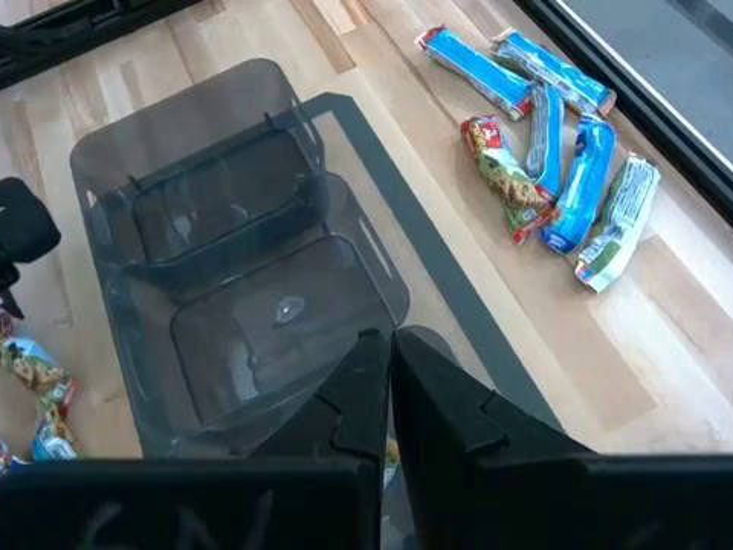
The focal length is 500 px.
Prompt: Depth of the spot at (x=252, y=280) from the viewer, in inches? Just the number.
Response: 17.0

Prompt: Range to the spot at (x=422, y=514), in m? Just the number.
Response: 0.082

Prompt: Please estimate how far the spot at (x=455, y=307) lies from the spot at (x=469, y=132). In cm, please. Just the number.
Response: 16.4

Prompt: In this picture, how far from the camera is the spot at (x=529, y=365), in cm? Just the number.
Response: 38.3

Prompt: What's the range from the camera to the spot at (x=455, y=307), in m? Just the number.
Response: 0.407

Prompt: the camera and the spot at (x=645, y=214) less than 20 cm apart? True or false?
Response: false

